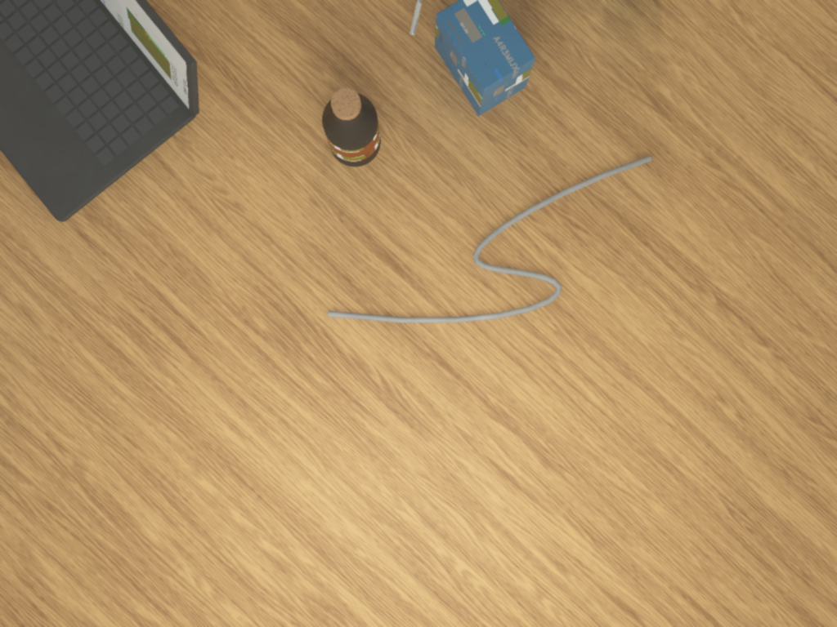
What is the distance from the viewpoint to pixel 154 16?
5.307 feet

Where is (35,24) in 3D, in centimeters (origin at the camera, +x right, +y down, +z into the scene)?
(-44.5, -33.7, 179.9)

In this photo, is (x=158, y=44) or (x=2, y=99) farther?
(x=2, y=99)

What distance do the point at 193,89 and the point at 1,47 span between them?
0.267 m

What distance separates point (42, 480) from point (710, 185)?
84.5cm

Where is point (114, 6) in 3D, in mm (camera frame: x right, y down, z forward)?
(-344, -347, 1751)

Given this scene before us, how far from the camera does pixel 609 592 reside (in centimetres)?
177.2

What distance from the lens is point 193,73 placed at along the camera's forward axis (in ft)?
5.396

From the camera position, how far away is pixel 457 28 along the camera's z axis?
165.6 cm

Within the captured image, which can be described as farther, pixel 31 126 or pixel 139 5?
pixel 31 126

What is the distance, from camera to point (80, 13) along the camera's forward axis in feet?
5.906

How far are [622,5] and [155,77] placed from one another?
1.808 ft

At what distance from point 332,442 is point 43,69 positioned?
1.796ft

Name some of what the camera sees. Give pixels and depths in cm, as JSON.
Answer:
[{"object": "laptop", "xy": [88, 93], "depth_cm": 179.4}, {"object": "bottle", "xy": [351, 127], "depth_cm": 162.7}]

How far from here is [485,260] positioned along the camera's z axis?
70.69 inches

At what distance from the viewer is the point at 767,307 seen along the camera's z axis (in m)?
1.792

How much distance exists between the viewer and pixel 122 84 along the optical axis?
70.71 inches
